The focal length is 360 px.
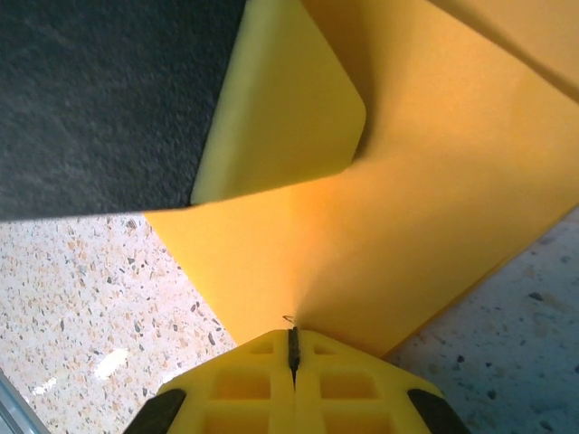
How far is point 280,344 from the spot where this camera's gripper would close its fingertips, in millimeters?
13

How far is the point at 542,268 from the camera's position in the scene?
66mm

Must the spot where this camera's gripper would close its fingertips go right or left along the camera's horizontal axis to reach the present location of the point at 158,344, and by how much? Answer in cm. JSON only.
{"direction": "left", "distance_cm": 4.9}

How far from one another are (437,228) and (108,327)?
13.4cm

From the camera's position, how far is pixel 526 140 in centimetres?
6.4

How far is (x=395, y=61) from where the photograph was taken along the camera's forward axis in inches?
2.95

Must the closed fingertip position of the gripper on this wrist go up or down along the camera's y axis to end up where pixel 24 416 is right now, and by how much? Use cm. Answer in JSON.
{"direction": "down", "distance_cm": 7.4}

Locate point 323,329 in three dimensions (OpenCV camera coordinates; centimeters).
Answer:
(0.8, 2.8, 8.9)

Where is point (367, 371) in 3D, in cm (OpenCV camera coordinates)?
(1.5, 3.0, 7.0)

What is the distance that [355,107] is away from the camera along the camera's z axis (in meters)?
0.071

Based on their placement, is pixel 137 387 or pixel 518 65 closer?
pixel 518 65

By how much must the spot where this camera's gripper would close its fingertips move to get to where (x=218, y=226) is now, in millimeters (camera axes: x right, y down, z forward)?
(-23, -33, 12)

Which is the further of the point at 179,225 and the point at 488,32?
the point at 179,225

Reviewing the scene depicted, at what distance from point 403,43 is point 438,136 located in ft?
0.070

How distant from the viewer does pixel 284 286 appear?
0.308 feet

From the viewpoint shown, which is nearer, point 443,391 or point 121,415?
point 443,391

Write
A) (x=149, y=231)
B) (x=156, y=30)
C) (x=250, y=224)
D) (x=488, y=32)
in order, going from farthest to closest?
(x=149, y=231)
(x=250, y=224)
(x=488, y=32)
(x=156, y=30)

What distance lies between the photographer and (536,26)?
0.063m

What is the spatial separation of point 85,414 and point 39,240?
85mm

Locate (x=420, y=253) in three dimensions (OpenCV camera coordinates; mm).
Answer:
(28, 7, 76)

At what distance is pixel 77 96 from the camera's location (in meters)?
0.047

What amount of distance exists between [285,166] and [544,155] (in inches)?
1.83

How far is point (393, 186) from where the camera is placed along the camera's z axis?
7.7 centimetres

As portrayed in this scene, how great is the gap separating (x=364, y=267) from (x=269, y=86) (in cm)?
4.7

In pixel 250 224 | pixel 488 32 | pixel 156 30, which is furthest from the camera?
pixel 250 224

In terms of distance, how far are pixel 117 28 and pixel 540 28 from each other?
7.0 cm

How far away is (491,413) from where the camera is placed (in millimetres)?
72
